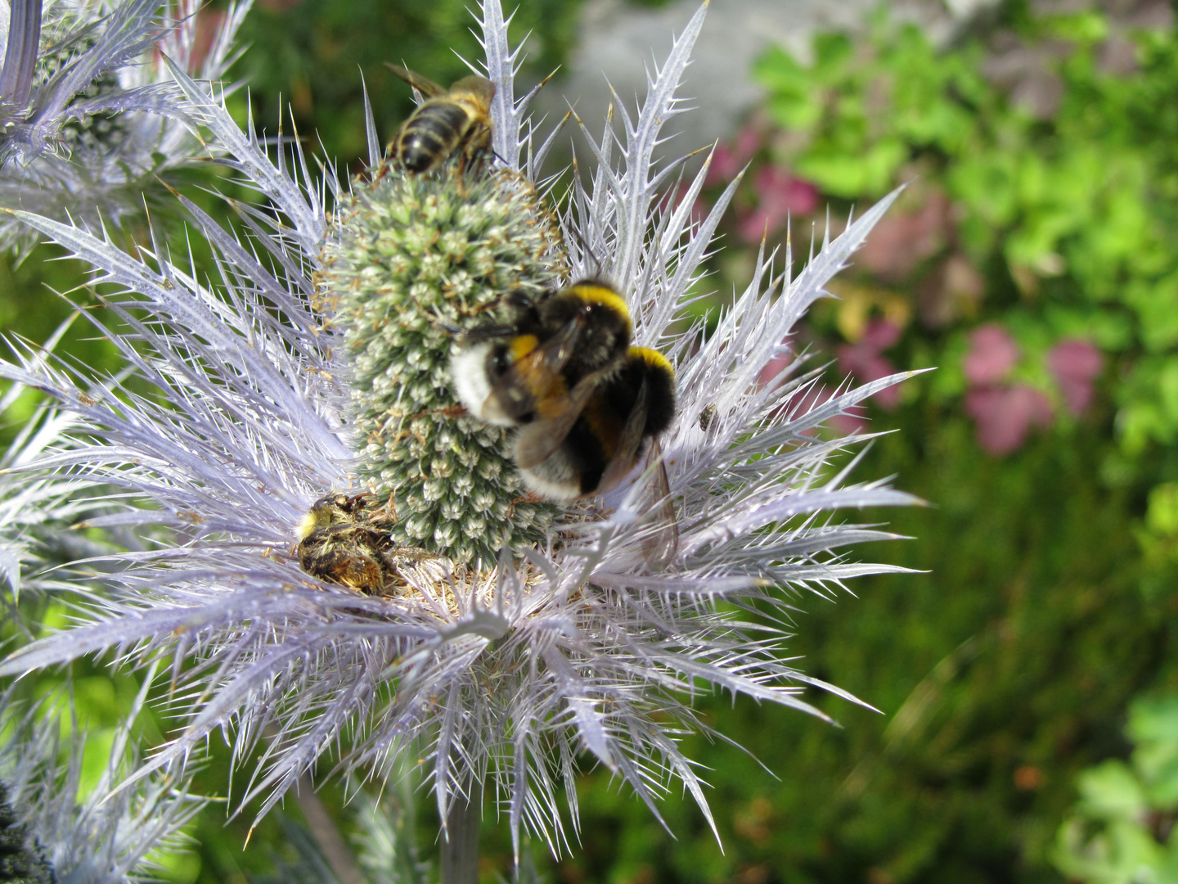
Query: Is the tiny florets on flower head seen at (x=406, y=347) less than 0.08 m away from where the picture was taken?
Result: no
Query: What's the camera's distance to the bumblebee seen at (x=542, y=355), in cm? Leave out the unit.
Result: 11.6
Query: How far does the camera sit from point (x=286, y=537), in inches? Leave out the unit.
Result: 5.0
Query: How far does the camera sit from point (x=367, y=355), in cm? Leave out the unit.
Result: 12.5
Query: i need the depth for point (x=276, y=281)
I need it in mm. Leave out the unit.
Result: 133
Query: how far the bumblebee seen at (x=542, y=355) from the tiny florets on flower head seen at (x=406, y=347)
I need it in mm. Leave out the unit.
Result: 15
